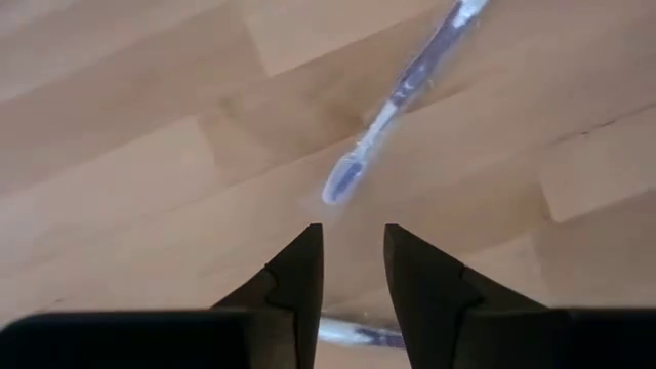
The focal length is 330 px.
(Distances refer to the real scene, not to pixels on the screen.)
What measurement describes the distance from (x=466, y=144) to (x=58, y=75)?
0.242 metres

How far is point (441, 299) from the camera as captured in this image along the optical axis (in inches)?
2.59

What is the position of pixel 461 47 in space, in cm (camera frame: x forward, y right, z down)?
(18.3, 7.5, -7.4)

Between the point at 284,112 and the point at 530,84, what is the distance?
0.140m

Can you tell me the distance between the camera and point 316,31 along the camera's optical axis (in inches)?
7.28

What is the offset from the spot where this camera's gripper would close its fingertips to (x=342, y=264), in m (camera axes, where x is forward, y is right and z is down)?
(0.097, 0.000, 0.033)

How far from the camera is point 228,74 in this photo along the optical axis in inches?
7.50

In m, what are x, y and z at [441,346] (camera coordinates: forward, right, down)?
(0.067, 0.023, 0.033)

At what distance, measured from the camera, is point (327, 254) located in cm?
20.5

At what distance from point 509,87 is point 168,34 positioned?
0.195 metres

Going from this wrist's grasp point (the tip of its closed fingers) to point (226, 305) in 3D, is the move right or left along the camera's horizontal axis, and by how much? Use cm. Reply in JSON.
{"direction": "left", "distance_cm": 2.9}

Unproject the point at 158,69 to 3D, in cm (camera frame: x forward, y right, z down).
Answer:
(19.2, -9.7, -6.5)

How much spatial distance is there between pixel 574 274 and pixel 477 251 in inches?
2.42

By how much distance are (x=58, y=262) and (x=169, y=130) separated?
117 mm

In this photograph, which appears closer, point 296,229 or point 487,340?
point 487,340

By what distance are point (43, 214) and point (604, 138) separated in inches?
13.45

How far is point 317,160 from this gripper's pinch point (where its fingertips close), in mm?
94

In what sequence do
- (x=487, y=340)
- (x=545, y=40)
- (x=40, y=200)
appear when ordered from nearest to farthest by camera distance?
(x=487, y=340) → (x=545, y=40) → (x=40, y=200)

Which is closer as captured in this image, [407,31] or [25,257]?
[407,31]

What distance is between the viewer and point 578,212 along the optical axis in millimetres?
195

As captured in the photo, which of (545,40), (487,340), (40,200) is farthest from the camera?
(40,200)

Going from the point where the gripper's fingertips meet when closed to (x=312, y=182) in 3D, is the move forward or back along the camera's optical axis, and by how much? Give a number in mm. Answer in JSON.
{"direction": "forward", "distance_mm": 89}

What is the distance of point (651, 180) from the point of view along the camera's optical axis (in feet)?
0.625

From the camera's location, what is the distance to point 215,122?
7.68 inches

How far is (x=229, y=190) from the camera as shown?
7.93 inches

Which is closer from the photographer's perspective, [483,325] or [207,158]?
[483,325]

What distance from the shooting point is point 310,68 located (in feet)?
0.617
